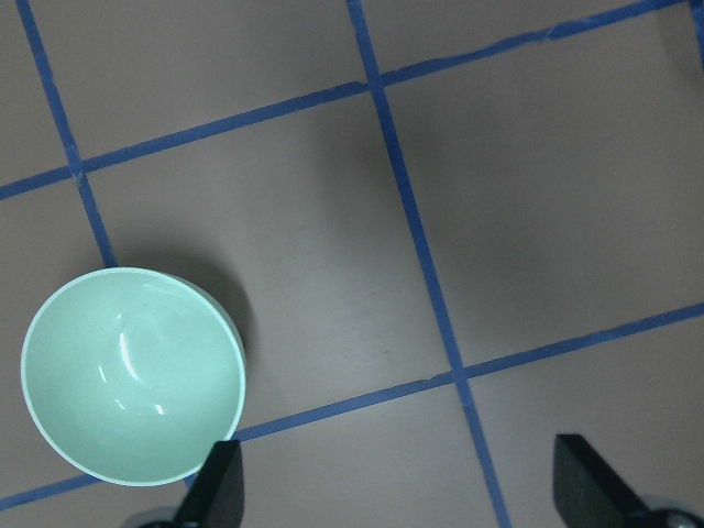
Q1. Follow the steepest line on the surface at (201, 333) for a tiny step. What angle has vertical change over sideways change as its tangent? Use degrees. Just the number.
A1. 5

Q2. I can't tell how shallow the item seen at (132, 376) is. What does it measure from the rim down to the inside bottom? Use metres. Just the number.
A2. 0.057

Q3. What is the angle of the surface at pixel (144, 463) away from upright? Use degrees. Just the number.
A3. 20

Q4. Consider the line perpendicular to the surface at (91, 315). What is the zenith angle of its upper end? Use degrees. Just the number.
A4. 62

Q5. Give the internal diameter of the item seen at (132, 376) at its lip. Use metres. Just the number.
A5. 0.140

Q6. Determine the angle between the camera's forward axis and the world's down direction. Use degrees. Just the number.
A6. 6

